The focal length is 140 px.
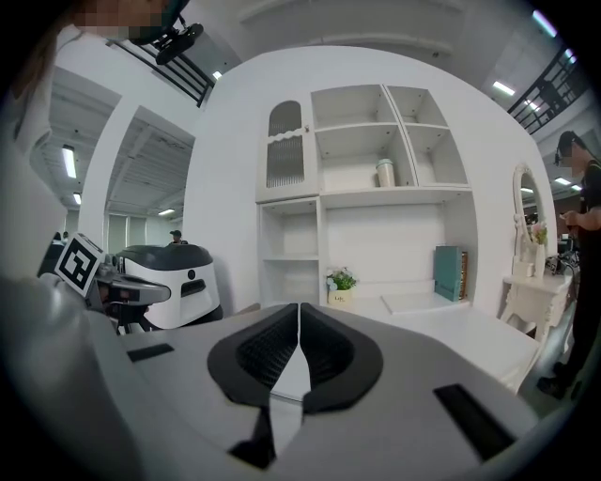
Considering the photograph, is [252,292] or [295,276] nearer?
[295,276]

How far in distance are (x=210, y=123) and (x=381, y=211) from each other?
6.387 feet

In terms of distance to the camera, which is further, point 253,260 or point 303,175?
point 253,260

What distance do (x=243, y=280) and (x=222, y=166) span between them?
96.1 centimetres

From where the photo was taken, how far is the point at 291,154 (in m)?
0.58

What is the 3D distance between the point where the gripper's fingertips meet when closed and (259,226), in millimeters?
562

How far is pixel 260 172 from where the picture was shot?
62.5cm

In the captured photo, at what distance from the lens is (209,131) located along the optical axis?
1.19m

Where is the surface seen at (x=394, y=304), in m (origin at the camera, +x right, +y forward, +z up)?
(0.421, 0.537, -0.303)

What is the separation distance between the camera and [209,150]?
1.15 metres

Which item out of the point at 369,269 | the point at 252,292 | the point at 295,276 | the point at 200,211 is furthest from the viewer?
the point at 200,211

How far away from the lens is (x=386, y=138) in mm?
563

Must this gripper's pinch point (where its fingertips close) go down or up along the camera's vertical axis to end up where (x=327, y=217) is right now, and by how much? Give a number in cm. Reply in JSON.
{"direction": "up", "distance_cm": 16.5}

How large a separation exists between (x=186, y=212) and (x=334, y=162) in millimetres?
1452

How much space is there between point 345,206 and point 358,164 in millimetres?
267

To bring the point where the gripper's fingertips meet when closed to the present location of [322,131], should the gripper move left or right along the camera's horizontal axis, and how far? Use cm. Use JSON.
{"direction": "right", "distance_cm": 10.4}

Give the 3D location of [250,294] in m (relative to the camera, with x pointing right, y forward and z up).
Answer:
(-0.351, 0.910, -0.393)

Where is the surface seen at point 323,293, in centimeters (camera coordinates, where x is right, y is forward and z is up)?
(8.9, 54.5, -22.6)

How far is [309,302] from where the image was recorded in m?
0.67

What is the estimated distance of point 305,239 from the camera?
81.7cm

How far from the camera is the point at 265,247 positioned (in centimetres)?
64.9

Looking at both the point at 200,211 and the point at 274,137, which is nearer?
the point at 274,137

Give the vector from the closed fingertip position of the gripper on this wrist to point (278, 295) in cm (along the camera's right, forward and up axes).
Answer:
(-11.9, 64.0, -26.7)

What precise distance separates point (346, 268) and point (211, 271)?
31.41 inches

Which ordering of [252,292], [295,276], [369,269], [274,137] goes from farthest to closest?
[252,292], [295,276], [369,269], [274,137]

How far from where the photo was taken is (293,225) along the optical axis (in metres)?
0.84

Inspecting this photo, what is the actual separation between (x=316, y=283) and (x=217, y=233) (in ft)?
2.77
